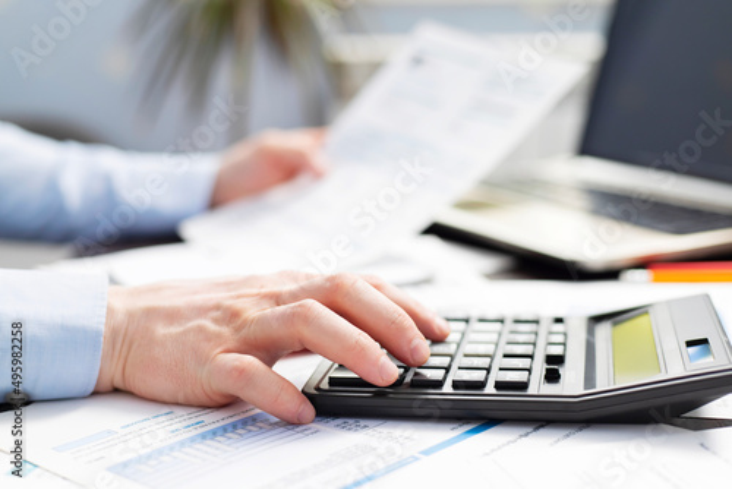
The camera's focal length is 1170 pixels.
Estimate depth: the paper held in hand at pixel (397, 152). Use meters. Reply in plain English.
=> The distance between the lens and the paper held in hand at pixel (397, 152) is 0.798 m.
